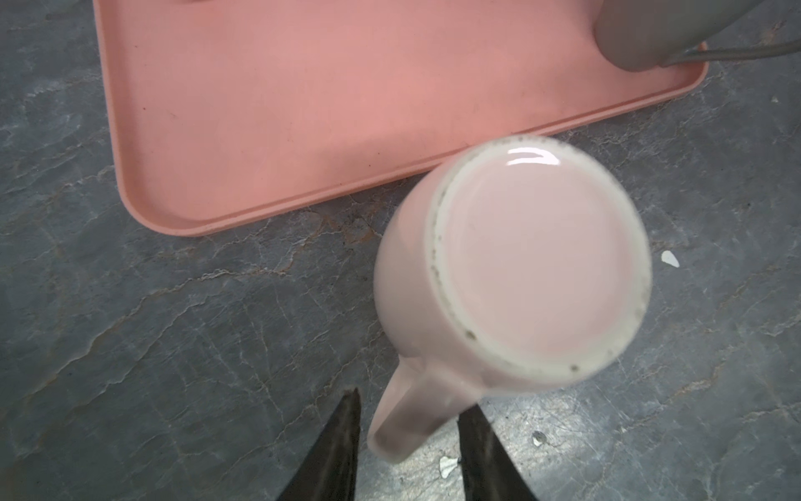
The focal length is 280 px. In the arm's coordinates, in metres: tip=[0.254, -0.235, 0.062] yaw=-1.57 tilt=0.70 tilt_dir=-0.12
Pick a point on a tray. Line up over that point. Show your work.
Tray: pixel (259, 130)
Where the gripper would land: (396, 375)
Error right in the picture ≈ -0.083 m
Error up in the picture ≈ 0.130 m
Picture right, in the arm's axes = (cos(yaw), sin(yaw)) = (cos(-1.57), sin(-1.57)) = (0.001, -1.000)
Picture up, in the arm's axes = (-sin(yaw), cos(yaw)) = (1.000, 0.001)
Move = error right × picture right + error up × picture up = -0.083 × (0.001, -1.000) + 0.130 × (1.000, 0.001) = (0.130, 0.083) m
Target = tip + move = (0.254, -0.235) + (0.130, 0.083) = (0.384, -0.152) m
Distance to move = √(0.130² + 0.083²) = 0.154 m
Lined up already (within 0.02 m)? 0.154 ≥ 0.02, so no
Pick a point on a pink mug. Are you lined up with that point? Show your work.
Pink mug: pixel (520, 268)
Where the gripper would land: (396, 375)
Error right in the picture ≈ 0.021 m
Error up in the picture ≈ 0.038 m
Picture right, in the arm's axes = (cos(yaw), sin(yaw)) = (cos(-1.57), sin(-1.57)) = (0.001, -1.000)
Picture up, in the arm's axes = (-sin(yaw), cos(yaw)) = (1.000, 0.001)
Move = error right × picture right + error up × picture up = 0.021 × (0.001, -1.000) + 0.038 × (1.000, 0.001) = (0.038, -0.021) m
Target = tip + move = (0.254, -0.235) + (0.038, -0.021) = (0.292, -0.256) m
Distance to move = √(0.038² + (-0.021)²) = 0.043 m
Lined up (within 0.02 m)? 0.043 ≥ 0.02, so no
